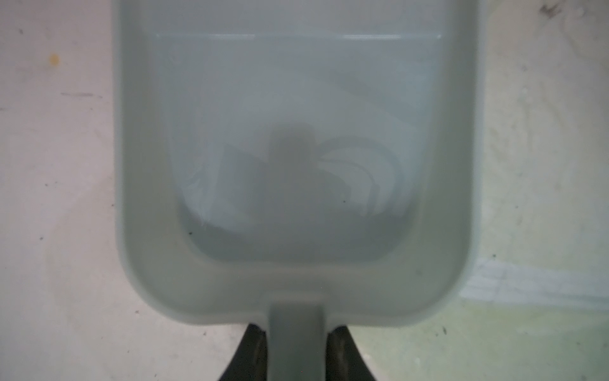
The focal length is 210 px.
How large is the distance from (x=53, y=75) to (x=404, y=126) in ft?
0.495

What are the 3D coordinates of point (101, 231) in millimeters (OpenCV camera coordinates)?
(-87, 20, 95)

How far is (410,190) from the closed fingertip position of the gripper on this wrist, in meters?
0.070

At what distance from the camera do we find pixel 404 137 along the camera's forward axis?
3.67 inches

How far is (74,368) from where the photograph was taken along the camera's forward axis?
9.8 cm

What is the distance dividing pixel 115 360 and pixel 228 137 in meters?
0.109

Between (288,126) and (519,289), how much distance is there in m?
0.127

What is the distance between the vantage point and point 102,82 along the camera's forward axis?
9.1 cm

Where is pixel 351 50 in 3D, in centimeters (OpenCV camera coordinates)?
(2.3, -5.3, 9.1)

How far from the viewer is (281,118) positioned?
92 mm

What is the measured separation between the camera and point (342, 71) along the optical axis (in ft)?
0.299

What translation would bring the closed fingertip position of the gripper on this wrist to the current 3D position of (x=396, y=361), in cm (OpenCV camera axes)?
(4.8, 2.7, 0.6)

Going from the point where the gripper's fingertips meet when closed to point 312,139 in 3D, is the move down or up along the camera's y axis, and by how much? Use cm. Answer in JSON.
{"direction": "up", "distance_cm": 6.9}

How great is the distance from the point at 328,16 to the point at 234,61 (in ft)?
0.143

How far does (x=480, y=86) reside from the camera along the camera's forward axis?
93 millimetres

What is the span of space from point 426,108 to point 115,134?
134 mm

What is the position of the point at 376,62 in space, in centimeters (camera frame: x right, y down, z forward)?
(3.4, -4.8, 9.1)

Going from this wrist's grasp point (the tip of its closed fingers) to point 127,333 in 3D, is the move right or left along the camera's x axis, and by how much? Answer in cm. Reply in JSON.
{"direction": "left", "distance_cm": 7.7}

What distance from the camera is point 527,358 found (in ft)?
0.333

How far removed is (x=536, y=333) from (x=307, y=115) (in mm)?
143

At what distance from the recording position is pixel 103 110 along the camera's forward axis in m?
0.091

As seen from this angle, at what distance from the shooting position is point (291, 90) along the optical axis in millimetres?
91
